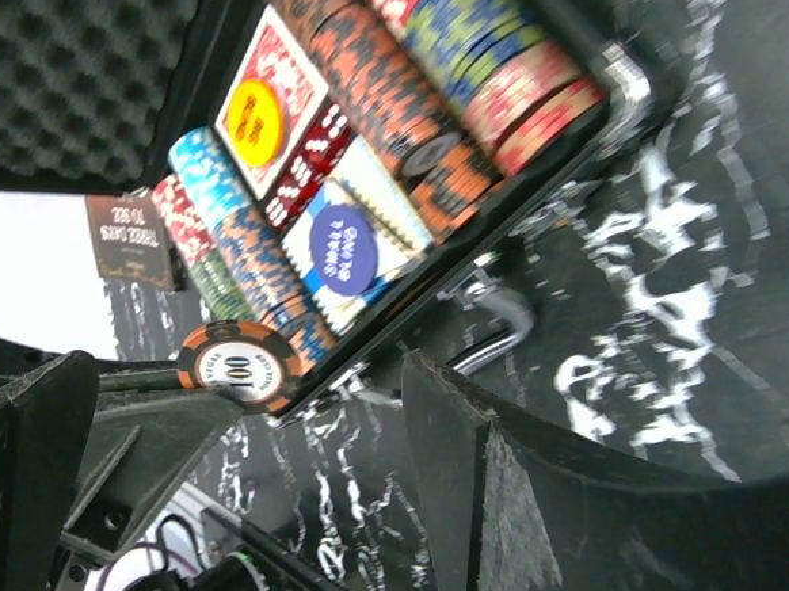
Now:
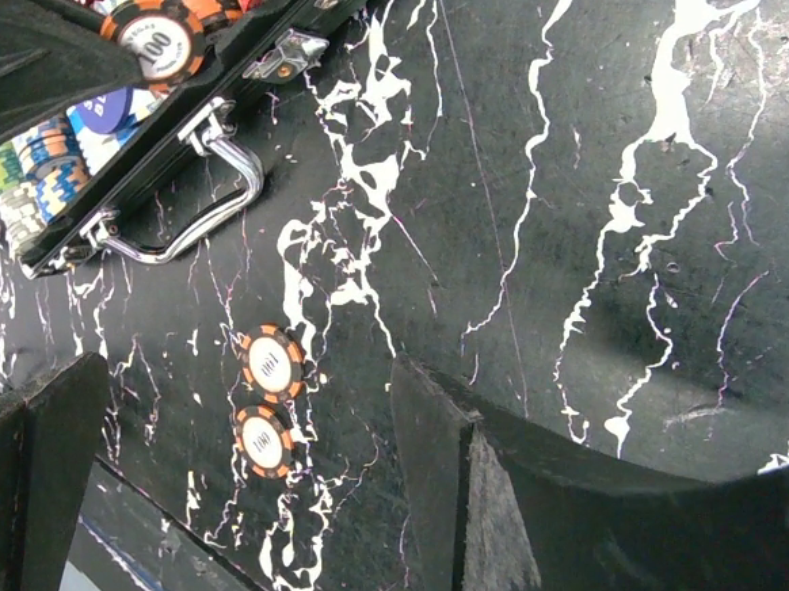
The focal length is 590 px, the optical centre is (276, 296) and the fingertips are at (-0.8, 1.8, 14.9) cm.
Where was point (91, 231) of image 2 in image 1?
[343, 385]
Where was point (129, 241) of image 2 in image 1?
[382, 390]
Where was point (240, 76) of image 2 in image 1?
[507, 235]
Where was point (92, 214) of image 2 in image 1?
[344, 370]
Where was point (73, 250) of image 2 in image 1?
[322, 401]
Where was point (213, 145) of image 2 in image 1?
[479, 299]
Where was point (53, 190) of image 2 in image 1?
[300, 350]
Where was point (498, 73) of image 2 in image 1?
out of view
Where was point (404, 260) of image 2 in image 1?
[740, 394]
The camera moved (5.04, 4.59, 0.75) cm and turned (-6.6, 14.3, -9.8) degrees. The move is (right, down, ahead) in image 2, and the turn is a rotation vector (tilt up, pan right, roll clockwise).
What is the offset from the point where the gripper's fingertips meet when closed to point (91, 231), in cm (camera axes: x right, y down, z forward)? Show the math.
In image 1: (343, 385)
Lens distortion: small
With the camera's turn undone = (343, 385) rotated by (6.6, -14.3, 9.8) degrees = (185, 314)
Parallax in x = 185 − 91 = 94 px
Pixels from centre = 185 − 276 = -91 px
Depth = (focal length × move right − pixels from centre × move ahead) ÷ parallax = (590 × 5.04 − (-91) × 0.75) ÷ 94 = (2973.6 − (-68.25)) ÷ 94 = 3041.85 ÷ 94 = 32.4 cm
Right of the camera = (x − centre x) × depth ÷ focal length = (91 − 276) × 32.4 ÷ 590 = -10.2 cm
Down from the camera = (y − centre y) × depth ÷ focal length = (231 − 296) × 32.4 ÷ 590 = -3.6 cm
From the fingertips = (right, down, depth) − fingertips = (-10.2, -3.6, 32.4) − (-0.8, 1.8, 14.9) = (-9.4, -5.4, 17.5) cm
Would closing now pinch that exact spot? no
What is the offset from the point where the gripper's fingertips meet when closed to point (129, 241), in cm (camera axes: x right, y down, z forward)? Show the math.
In image 1: (382, 390)
Lens distortion: small
With the camera's turn undone = (382, 390) rotated by (6.6, -14.3, 9.8) degrees = (222, 324)
Parallax in x = 222 − 129 = 93 px
Pixels from centre = 222 − 276 = -54 px
Depth = (focal length × move right − pixels from centre × move ahead) ÷ parallax = (590 × 5.04 − (-54) × 0.75) ÷ 93 = (2973.6 − (-40.5)) ÷ 93 = 3014.1 ÷ 93 = 32.4 cm
Right of the camera = (x − centre x) × depth ÷ focal length = (129 − 276) × 32.4 ÷ 590 = -8.1 cm
Down from the camera = (y − centre y) × depth ÷ focal length = (241 − 296) × 32.4 ÷ 590 = -3.0 cm
From the fingertips = (right, down, depth) − fingertips = (-8.1, -3.0, 32.4) − (-0.8, 1.8, 14.9) = (-7.3, -4.8, 17.5) cm
Would closing now pinch that exact spot? no
